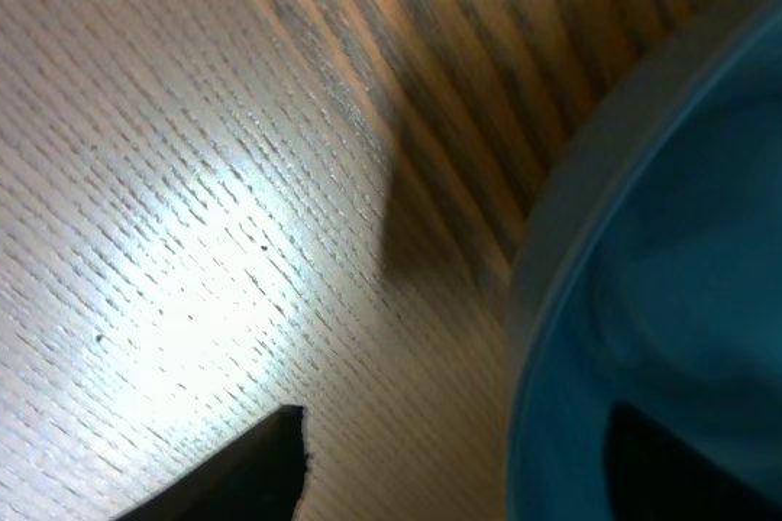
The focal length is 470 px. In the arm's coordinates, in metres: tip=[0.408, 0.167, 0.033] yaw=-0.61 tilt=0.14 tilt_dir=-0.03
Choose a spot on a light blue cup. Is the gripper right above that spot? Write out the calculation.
Light blue cup: pixel (707, 301)
Spot straight below the gripper: (425, 323)
Error right in the picture ≈ 0.083 m
Error up in the picture ≈ 0.005 m
Picture right, in the arm's axes = (cos(yaw), sin(yaw)) = (cos(-0.61), sin(-0.61)) = (0.820, -0.573)
Picture up, in the arm's axes = (-sin(yaw), cos(yaw)) = (0.573, 0.820)
Move = error right × picture right + error up × picture up = 0.083 × (0.820, -0.573) + 0.005 × (0.573, 0.820) = (0.071, -0.043) m
Target = tip + move = (0.408, 0.167) + (0.071, -0.043) = (0.479, 0.124) m
Distance to move = √(0.071² + (-0.043)²) = 0.083 m
Lined up (within 0.02 m)? 0.083 ≥ 0.02, so no
